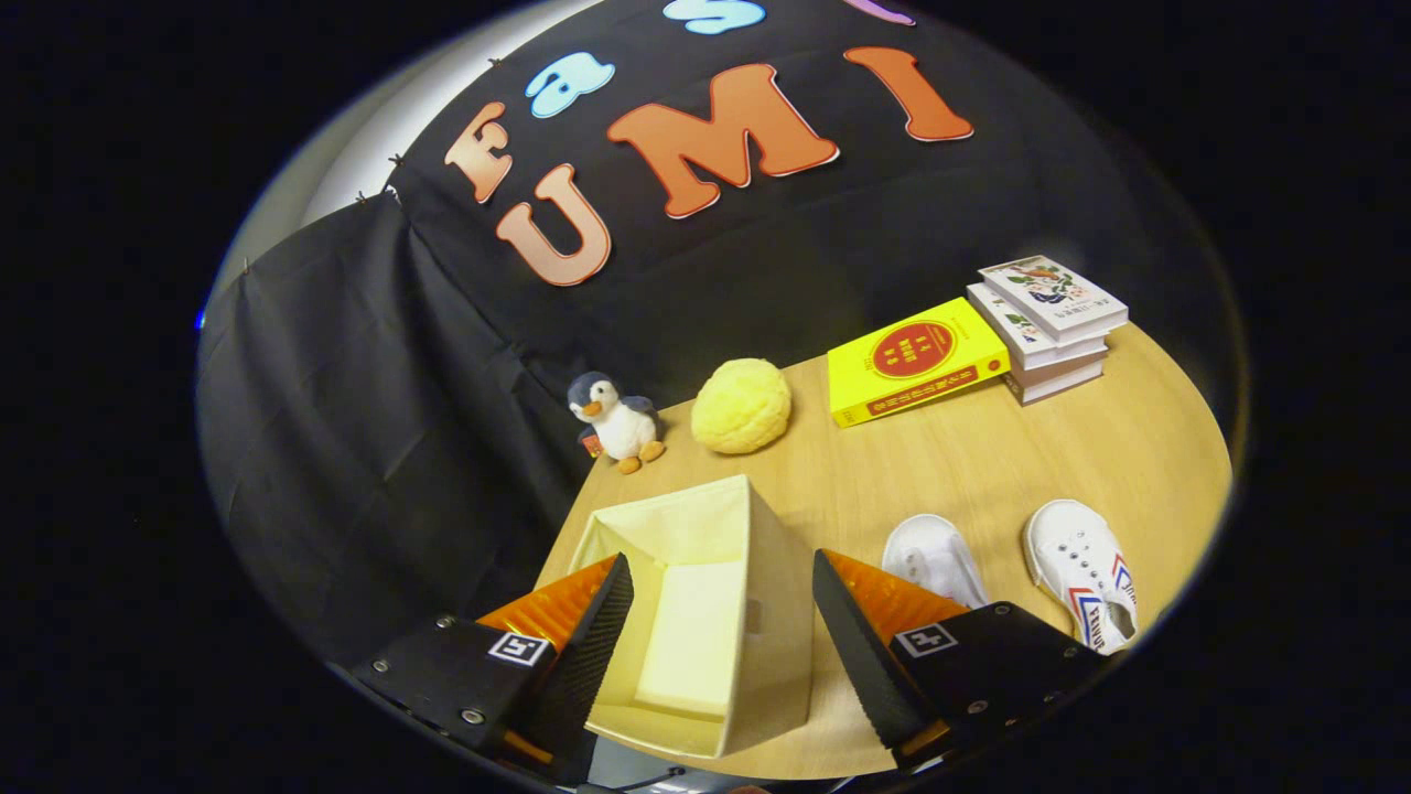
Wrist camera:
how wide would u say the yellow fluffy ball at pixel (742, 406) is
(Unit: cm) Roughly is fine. about 14 cm
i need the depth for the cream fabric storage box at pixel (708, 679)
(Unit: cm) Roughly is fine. about 27 cm
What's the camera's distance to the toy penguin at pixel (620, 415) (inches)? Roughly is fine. about 25 in
